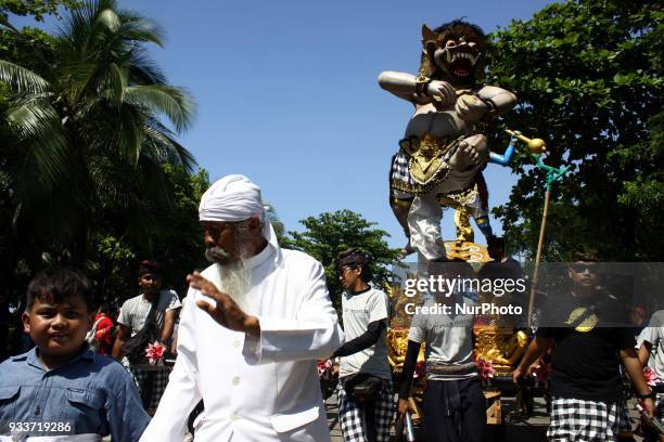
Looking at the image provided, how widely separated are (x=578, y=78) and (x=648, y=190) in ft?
11.1

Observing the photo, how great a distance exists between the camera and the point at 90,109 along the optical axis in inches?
712

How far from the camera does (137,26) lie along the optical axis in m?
19.8

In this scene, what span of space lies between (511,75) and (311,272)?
583 inches

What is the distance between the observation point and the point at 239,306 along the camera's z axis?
9.43ft

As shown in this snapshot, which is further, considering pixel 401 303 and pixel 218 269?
pixel 401 303

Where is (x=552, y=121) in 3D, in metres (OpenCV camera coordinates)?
(4.99, -2.24, 16.53)

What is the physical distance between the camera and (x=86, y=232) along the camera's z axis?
19.7 metres

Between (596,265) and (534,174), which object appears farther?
(534,174)

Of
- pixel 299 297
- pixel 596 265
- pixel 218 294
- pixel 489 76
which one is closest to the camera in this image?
pixel 218 294

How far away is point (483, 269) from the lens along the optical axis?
7.17 metres

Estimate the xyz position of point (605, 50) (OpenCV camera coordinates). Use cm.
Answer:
(606, -378, 1619)

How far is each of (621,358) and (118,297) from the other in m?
31.3

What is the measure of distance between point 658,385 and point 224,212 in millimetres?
5309

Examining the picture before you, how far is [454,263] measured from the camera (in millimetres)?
6984

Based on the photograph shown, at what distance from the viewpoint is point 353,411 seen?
19.9 feet

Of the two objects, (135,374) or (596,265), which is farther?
(135,374)

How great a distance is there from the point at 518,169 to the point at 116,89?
31.8ft

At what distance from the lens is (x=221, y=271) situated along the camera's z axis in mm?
3078

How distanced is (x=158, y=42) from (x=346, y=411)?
634 inches

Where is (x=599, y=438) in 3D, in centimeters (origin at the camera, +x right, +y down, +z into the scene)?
(187, 152, 512)

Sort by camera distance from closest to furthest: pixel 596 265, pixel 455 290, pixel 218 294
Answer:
pixel 218 294 → pixel 596 265 → pixel 455 290

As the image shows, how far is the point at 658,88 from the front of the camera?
50.4 ft
